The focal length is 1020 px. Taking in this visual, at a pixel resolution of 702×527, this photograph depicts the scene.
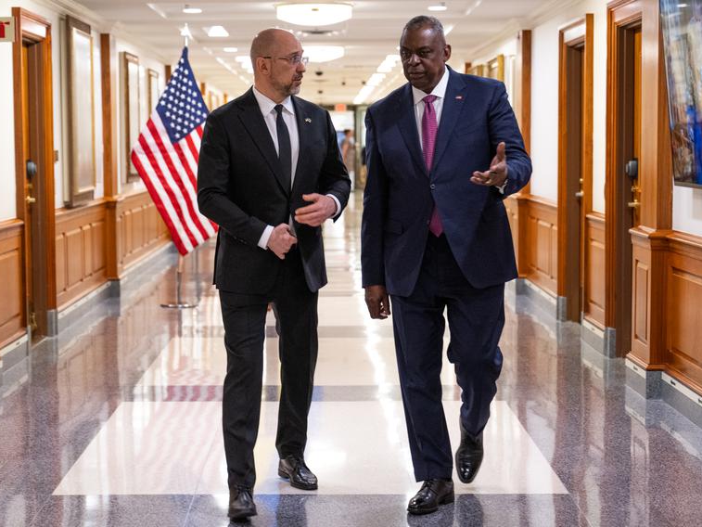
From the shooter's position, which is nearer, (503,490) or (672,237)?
(503,490)

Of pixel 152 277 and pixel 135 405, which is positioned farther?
pixel 152 277

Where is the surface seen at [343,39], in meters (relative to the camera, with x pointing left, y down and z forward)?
(0.09, -2.64, 12.06)

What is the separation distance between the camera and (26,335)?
22.9 feet

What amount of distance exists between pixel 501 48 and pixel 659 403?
663 centimetres

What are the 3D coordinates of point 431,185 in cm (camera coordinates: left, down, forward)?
(-28, -27, 352)

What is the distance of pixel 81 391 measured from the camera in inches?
228

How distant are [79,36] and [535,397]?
5324 mm

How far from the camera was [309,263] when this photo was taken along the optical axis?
370 cm

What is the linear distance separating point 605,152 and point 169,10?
424cm

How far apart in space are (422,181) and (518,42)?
6939mm

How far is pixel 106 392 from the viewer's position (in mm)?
5725

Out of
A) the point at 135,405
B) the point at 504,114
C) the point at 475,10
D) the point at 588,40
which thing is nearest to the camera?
the point at 504,114

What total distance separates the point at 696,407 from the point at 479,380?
1880mm

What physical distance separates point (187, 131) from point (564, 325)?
3520 millimetres

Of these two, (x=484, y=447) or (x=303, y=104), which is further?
(x=484, y=447)

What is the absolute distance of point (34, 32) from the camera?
7.36 meters

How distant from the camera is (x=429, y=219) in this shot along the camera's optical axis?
3.54 m

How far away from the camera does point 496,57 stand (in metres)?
11.5

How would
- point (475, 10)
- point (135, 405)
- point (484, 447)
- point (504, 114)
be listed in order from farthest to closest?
point (475, 10)
point (135, 405)
point (484, 447)
point (504, 114)

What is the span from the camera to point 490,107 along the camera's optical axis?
11.6 ft

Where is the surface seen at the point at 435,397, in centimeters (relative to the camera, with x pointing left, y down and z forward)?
(-30, 48, 368)

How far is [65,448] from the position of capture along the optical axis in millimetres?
4606
